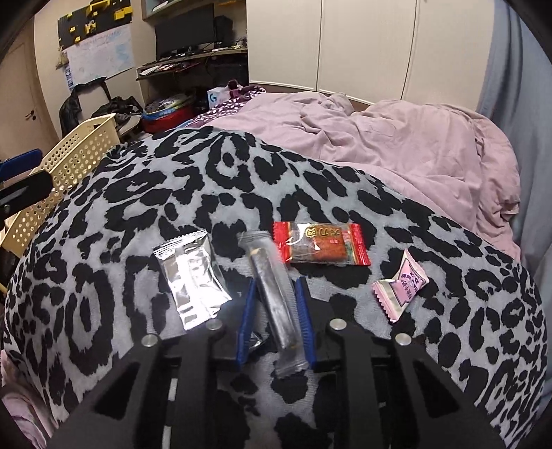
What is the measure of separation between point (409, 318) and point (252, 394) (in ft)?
0.35

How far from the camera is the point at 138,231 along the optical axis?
0.16m

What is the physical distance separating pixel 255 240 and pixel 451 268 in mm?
164

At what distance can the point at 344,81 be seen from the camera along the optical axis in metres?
0.89

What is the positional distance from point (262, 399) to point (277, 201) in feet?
0.47

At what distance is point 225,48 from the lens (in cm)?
115.4

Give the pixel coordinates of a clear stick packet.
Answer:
(273, 295)

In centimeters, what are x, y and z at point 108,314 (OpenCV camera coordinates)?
(-12.0, 6.4, 10.9)

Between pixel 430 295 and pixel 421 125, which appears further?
pixel 421 125

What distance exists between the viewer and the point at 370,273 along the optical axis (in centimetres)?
13.7

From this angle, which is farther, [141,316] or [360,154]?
[360,154]

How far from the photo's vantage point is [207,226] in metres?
0.16

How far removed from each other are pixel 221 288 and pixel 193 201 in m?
0.09

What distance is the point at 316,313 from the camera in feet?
0.28

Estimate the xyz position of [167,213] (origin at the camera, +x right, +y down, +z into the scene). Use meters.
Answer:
(-0.094, -0.010, 0.170)

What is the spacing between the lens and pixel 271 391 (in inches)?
3.52

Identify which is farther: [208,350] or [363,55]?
[363,55]

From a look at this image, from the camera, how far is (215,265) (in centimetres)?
13.7
